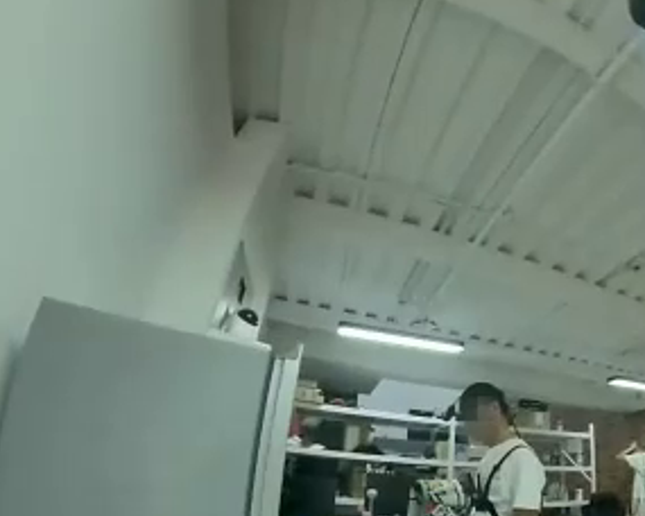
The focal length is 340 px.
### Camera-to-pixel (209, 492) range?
0.52 m.

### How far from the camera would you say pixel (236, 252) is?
1.55 m.

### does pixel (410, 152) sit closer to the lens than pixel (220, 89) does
No.

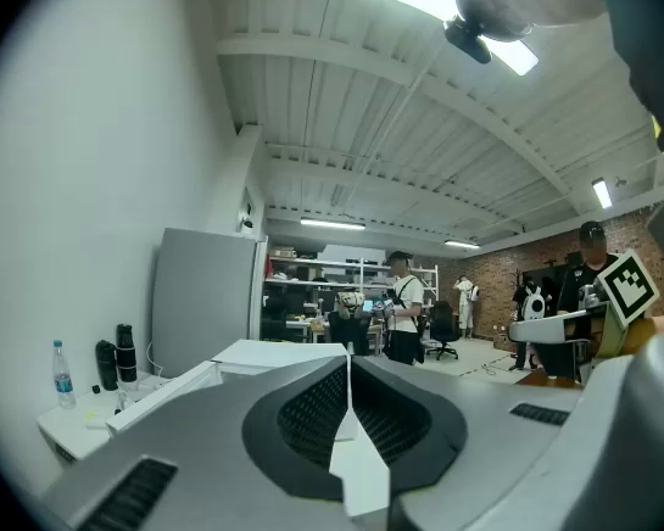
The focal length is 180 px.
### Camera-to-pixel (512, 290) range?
3.35 m.

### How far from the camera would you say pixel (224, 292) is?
0.83 m.

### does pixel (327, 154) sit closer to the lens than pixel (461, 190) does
Yes.

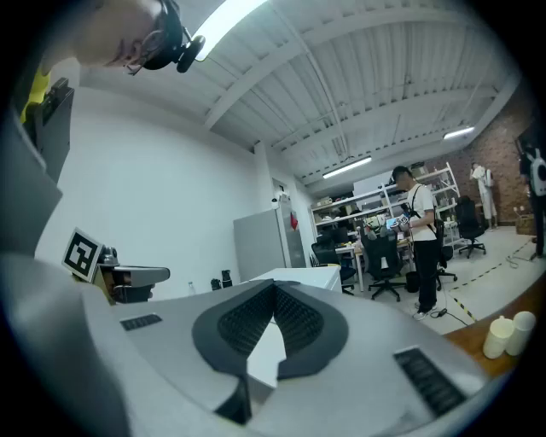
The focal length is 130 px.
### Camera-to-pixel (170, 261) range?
0.81 m.

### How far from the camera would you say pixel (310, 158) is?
2.81 m.

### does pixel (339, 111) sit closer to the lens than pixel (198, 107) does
No.

